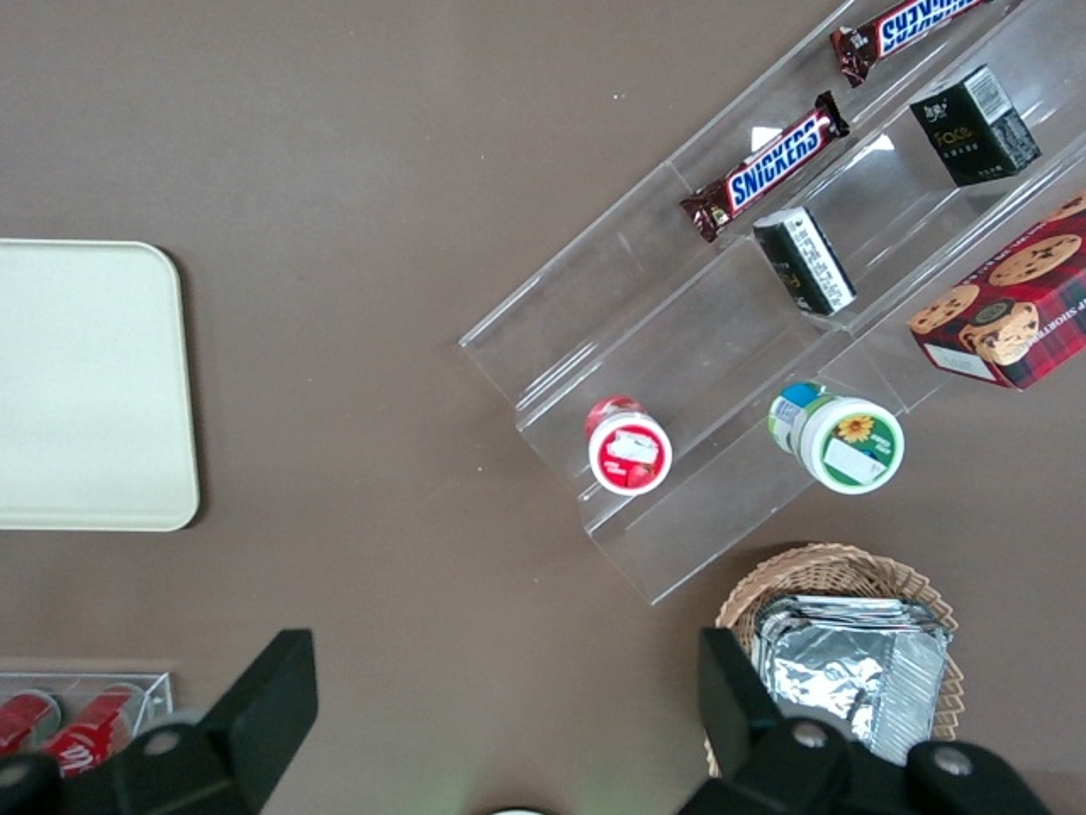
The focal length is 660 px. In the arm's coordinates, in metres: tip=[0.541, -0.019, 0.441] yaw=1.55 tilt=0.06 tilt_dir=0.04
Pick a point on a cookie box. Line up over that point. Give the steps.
Cookie box: at (1008, 323)
Going straight down, the gripper lands at: (540, 374)
Offset right in the image ≈ 0.266 m
Offset up in the image ≈ 0.055 m
Image right, in the arm's axes = (cos(yaw), sin(yaw)) = (cos(1.55), sin(1.55)) = (0.021, 1.000)
Image up, in the arm's axes = (-sin(yaw), cos(yaw)) = (-1.000, 0.021)
Move = offset right × image right + offset up × image up = 0.266 × (0.021, 1.000) + 0.055 × (-1.000, 0.021) = (-0.049, 0.267) m
Target = tip + move = (0.541, -0.019) + (-0.049, 0.267) = (0.492, 0.248) m
Length of the move = √((-0.049)² + 0.267²) = 0.271 m
Lined up before moving (within 0.02 m)? 0.271 ≥ 0.02, so no
